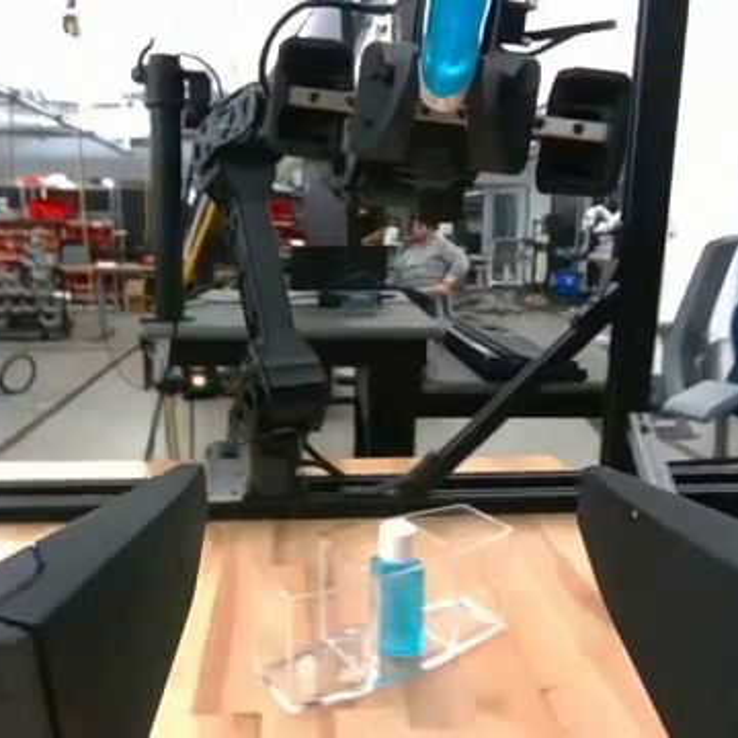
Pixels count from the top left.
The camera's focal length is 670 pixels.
Operator: Estimate the gripper-frame move that brings the fingertips to the small blue bottle at pixel <398, 570>. Reply in plain English.
Robot: 1.2 inches right, 8.3 inches down and 10.4 inches forward.
